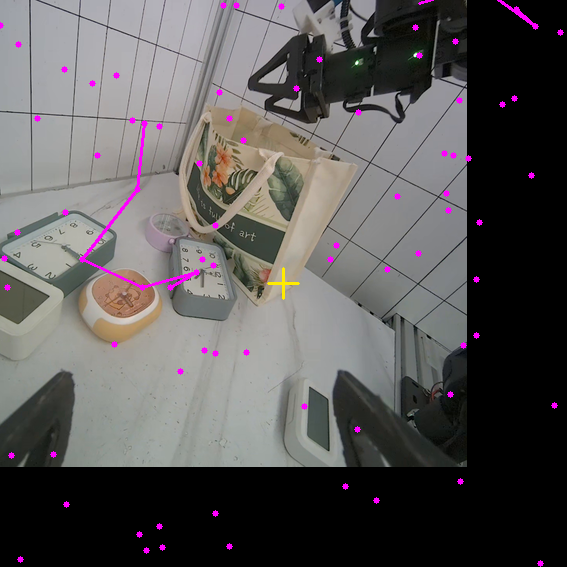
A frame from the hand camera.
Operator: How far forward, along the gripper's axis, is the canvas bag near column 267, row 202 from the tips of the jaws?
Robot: approximately 338 millimeters
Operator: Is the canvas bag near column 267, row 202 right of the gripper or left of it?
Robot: right
